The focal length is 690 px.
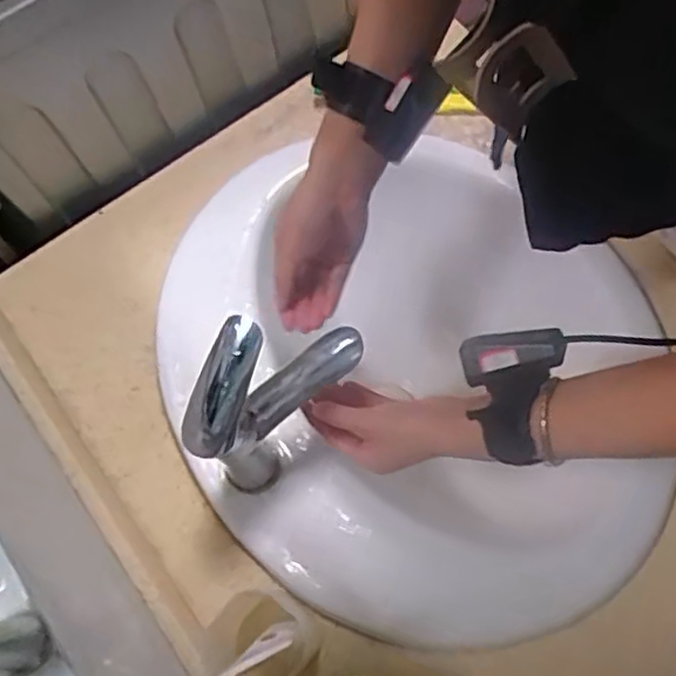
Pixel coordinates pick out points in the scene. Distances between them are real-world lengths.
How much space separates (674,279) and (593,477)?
0.222 meters

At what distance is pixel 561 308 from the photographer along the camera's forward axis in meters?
0.742

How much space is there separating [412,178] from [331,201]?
279mm

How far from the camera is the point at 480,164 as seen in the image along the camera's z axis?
0.778 meters

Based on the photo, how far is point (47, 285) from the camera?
758 mm

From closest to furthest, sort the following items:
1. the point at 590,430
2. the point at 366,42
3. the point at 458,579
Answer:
the point at 590,430 → the point at 366,42 → the point at 458,579

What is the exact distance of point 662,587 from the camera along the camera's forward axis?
0.619 metres

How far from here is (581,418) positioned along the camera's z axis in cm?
43.7

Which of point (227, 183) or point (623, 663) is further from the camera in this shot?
point (227, 183)

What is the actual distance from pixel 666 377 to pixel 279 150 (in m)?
0.521

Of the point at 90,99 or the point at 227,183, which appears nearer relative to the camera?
the point at 90,99

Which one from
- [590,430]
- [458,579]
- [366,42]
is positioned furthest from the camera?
[458,579]

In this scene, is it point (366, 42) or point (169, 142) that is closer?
point (366, 42)

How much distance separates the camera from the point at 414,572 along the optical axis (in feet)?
1.882

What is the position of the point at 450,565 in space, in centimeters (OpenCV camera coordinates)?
(9.6, 19.2, 57.4)

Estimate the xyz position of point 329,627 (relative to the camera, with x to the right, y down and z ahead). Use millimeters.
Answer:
(-7, 257, 606)

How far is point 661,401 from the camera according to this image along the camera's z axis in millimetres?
401

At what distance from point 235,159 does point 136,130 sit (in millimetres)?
106

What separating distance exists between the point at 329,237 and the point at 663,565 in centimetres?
43.3

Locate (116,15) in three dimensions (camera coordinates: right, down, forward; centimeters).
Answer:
(-19.9, -29.2, 65.5)

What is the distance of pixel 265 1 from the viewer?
74.1cm

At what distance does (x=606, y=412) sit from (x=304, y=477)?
29.0cm

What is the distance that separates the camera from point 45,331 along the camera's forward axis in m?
0.736
